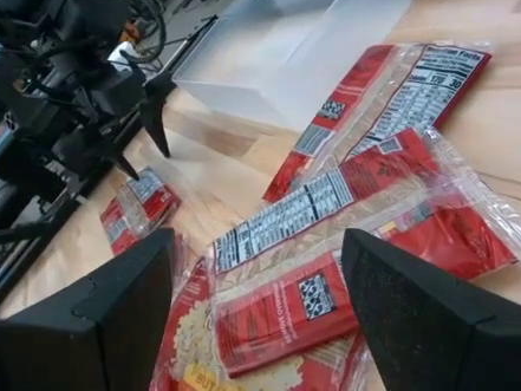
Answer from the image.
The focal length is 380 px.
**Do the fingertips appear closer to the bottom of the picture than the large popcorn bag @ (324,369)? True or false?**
False.

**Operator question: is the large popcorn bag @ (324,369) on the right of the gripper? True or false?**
True.

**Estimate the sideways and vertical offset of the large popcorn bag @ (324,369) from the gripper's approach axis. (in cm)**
Move the gripper 4.4cm to the right and 11.1cm down.

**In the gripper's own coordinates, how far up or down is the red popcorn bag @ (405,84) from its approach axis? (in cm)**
The up/down offset of the red popcorn bag @ (405,84) from the tool axis, in the end effector's frame, is 2.3cm up.

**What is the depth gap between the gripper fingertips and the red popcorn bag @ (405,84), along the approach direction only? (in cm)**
About 19.5cm along the axis.

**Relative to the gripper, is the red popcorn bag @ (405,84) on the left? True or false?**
False.

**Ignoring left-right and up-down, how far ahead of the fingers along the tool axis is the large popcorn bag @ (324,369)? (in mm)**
Close to 60mm.

